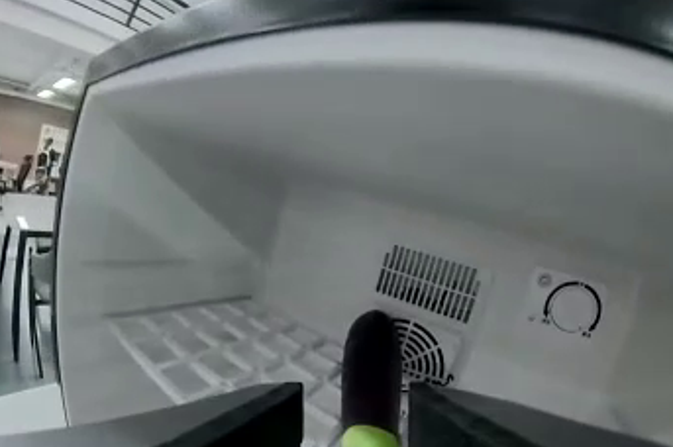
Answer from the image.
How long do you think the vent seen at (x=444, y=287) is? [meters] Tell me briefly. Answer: Tip to tip, the vent seen at (x=444, y=287) measures about 0.087 meters.
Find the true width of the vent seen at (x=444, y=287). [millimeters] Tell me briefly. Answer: For the vent seen at (x=444, y=287), the width is 46 millimeters.
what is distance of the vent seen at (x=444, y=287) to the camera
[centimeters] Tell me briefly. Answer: Relative to the camera, the vent seen at (x=444, y=287) sits at a depth of 24.3 centimeters.
